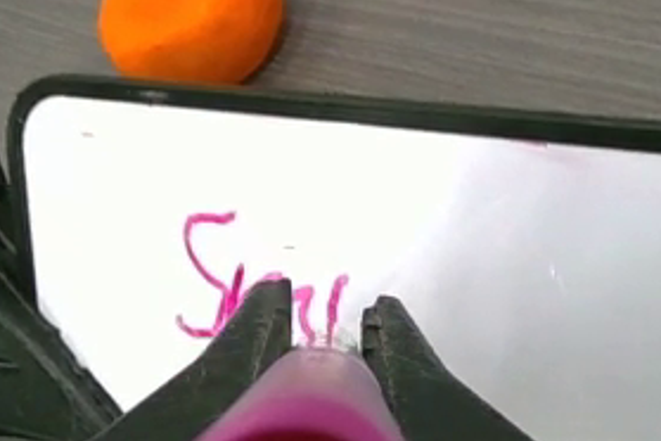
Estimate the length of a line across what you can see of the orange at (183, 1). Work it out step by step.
Physical size ≈ 8.0 cm
Endpoints: (103, 1), (283, 1)
Size in the image = 283 - 103 = 180 px
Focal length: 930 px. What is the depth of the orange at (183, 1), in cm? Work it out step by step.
Depth = focal length * physical size / size in the image = 930 * 8.0 / 180 = 41.3 cm
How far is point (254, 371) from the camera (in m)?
0.106
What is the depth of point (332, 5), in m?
0.421
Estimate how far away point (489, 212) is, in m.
0.188
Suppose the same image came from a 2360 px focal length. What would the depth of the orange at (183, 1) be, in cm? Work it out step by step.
Depth = focal length * physical size / size in the image = 2360 * 8.0 / 180 = 104.9 cm
